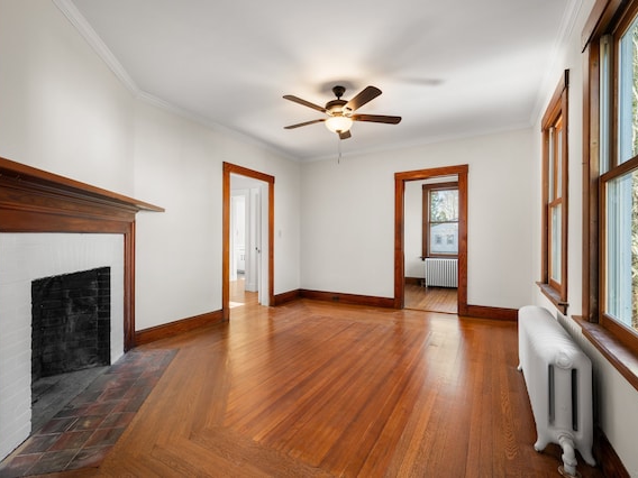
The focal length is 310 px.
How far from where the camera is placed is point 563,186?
7.35ft

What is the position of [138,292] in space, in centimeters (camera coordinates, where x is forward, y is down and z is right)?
(330, 57, -189)

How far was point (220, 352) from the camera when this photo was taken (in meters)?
3.10

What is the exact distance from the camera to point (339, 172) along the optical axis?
5529 millimetres

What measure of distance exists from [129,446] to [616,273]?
277cm

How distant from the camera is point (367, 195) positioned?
526 centimetres

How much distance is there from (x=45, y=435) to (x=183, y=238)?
2249 mm

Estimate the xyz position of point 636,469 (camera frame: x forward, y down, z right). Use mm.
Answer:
(1182, 932, 1283)

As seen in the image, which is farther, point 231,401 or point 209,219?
point 209,219

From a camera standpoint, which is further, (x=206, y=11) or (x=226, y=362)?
(x=226, y=362)

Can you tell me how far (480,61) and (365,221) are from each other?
303 centimetres

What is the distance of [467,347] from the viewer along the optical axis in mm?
3143

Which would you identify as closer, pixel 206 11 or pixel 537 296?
pixel 206 11

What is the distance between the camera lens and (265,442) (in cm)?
173

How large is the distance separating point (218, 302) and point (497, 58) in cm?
411

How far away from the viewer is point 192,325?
152 inches

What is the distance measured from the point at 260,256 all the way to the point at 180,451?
3810 millimetres

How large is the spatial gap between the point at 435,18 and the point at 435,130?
235cm

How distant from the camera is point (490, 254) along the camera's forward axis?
13.9 ft

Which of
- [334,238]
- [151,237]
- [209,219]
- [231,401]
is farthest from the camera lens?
[334,238]

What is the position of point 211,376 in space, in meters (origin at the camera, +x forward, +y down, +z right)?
(2.58, 1.15, -0.89)

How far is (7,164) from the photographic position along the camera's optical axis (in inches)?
54.7

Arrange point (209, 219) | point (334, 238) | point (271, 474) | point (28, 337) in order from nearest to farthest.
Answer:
point (271, 474), point (28, 337), point (209, 219), point (334, 238)
